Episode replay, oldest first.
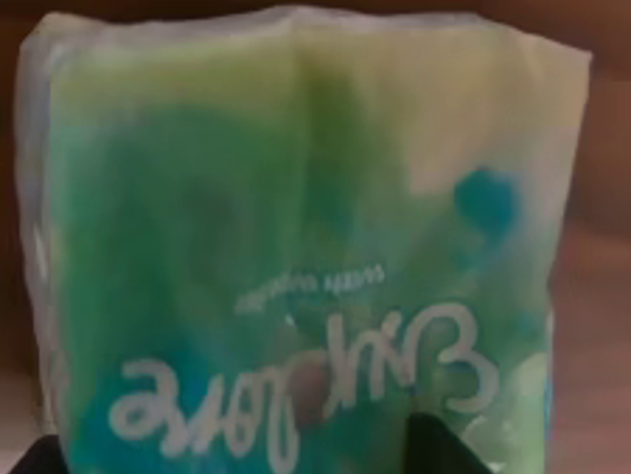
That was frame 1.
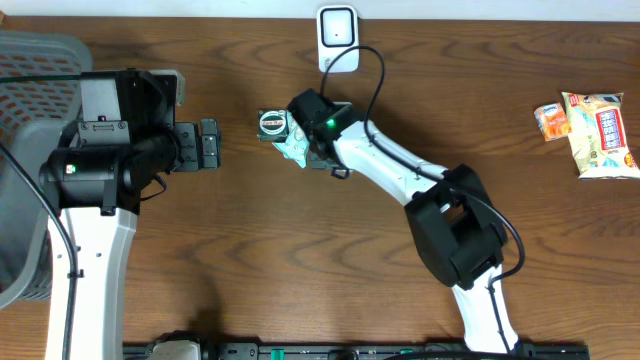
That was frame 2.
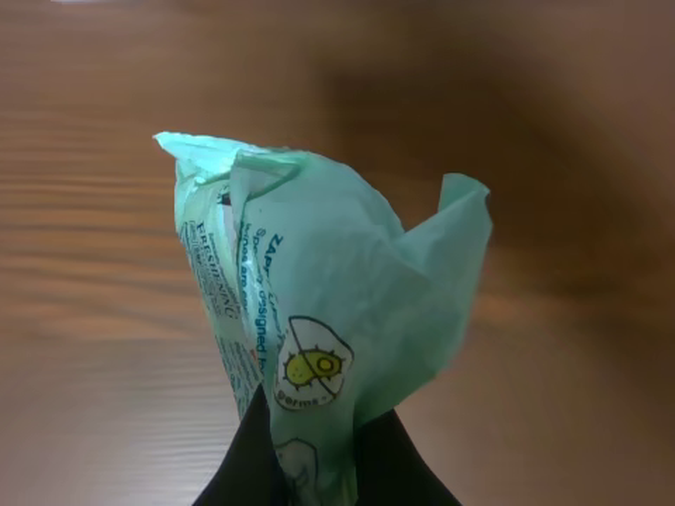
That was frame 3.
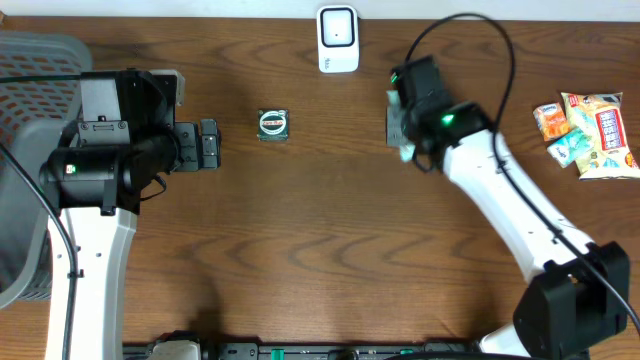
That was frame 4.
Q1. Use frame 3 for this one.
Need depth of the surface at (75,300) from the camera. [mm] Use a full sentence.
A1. The camera is separated from the surface at (75,300) by 236 mm.

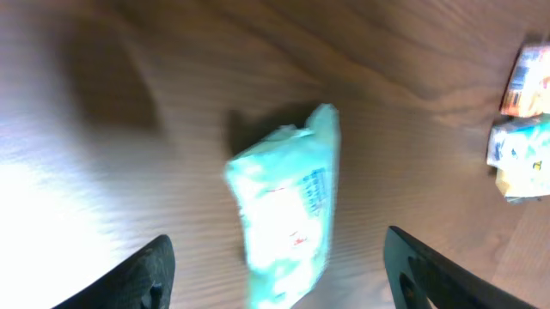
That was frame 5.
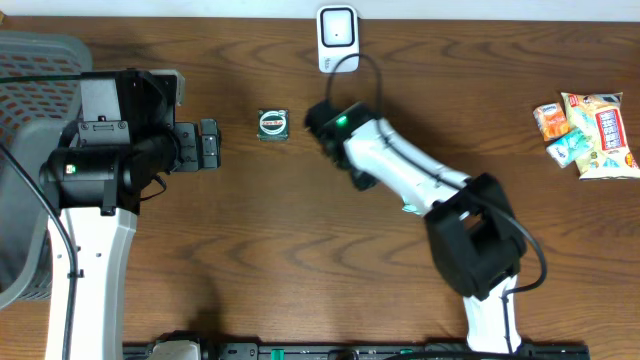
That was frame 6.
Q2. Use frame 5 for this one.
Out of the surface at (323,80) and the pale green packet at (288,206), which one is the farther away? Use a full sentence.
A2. In terms of distance to the camera, between the surface at (323,80) and the pale green packet at (288,206) the larger belongs to the surface at (323,80).

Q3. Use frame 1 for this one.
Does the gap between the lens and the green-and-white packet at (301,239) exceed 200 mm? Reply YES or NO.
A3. NO

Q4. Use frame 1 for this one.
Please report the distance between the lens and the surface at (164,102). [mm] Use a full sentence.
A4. The surface at (164,102) is at a depth of 83 mm.

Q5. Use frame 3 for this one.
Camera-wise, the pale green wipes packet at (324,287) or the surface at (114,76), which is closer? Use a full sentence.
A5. Of the two, the pale green wipes packet at (324,287) and the surface at (114,76), the one nearest the camera is the pale green wipes packet at (324,287).

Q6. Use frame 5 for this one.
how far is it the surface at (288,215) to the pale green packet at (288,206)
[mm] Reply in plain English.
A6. Straight-line distance, the surface at (288,215) to the pale green packet at (288,206): 6 mm.

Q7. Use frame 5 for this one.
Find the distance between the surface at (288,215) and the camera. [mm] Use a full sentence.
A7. The surface at (288,215) appears at a camera distance of 143 mm.

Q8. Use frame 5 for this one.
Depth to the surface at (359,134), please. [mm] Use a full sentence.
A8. By my estimate, the surface at (359,134) is 207 mm from the camera.

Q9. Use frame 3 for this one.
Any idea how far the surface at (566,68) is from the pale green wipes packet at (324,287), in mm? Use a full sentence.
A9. A straight line from the surface at (566,68) to the pale green wipes packet at (324,287) would be 286 mm long.

